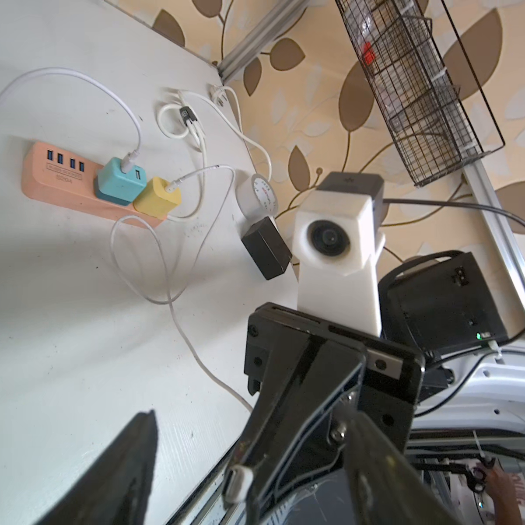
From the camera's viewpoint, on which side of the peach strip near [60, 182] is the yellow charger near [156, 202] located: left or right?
right

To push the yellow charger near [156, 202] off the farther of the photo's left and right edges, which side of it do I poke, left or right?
left

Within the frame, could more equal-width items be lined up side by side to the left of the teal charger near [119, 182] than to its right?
no

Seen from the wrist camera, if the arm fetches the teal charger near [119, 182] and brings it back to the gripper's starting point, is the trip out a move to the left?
yes

